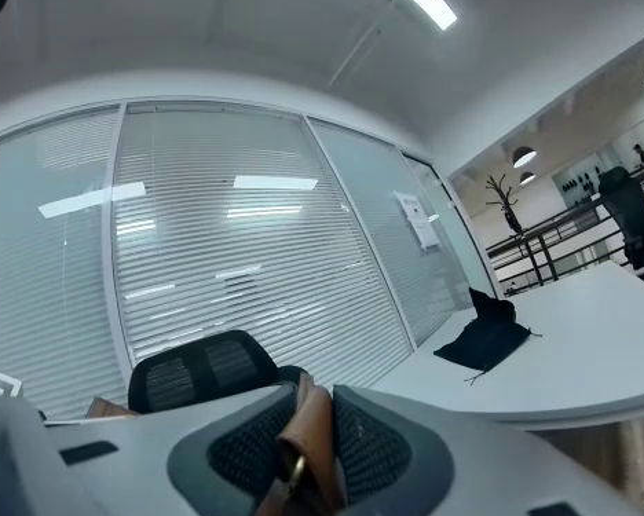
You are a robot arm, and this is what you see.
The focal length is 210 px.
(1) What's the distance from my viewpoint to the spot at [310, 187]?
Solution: 104.5 centimeters
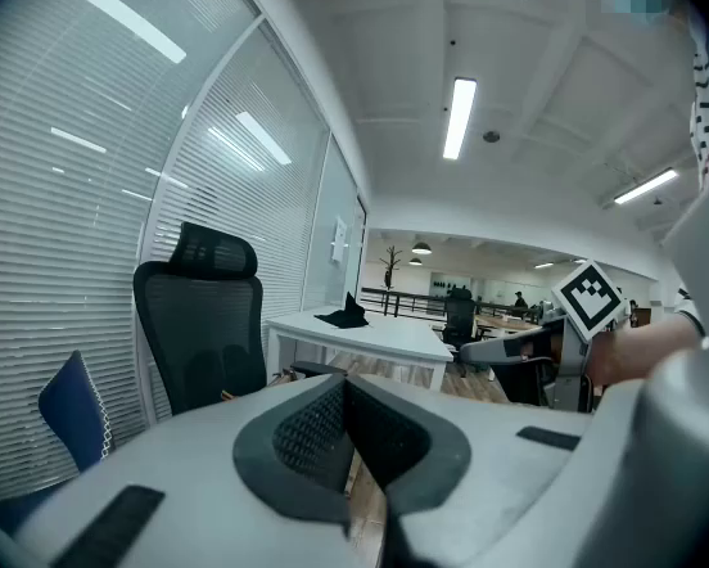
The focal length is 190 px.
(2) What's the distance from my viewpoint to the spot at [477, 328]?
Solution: 267.8 centimeters
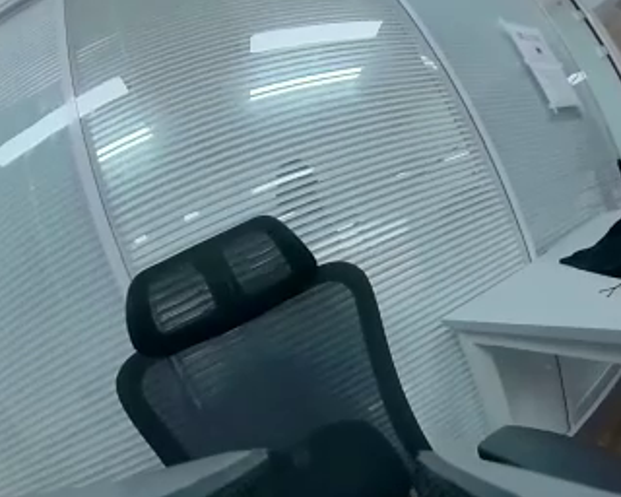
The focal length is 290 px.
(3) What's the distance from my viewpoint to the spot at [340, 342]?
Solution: 53.6 centimeters
